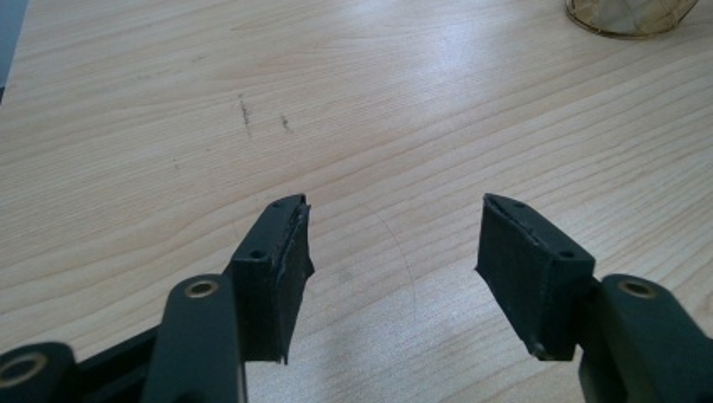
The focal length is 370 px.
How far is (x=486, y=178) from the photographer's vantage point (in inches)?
6.93

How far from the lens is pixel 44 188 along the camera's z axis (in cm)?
19.7

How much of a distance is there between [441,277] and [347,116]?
107mm

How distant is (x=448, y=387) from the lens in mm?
126

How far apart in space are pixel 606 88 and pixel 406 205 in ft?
0.46

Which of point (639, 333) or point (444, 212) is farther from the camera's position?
point (444, 212)

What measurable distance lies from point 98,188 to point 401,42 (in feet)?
0.67

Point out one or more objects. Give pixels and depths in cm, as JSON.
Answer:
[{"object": "cup", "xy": [631, 17], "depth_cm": 21.9}]

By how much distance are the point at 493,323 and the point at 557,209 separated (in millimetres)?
63

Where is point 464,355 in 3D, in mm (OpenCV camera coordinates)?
(39, 56, 132)

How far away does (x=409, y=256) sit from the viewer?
15.6cm

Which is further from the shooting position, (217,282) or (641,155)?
(641,155)

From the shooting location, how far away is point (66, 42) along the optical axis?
0.28 metres

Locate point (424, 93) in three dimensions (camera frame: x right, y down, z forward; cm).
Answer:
(4.0, -6.4, 21.5)

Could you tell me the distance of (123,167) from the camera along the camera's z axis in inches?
7.94

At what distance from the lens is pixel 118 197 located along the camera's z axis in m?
0.19

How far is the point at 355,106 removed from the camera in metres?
0.21

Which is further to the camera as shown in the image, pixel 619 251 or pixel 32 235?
pixel 32 235
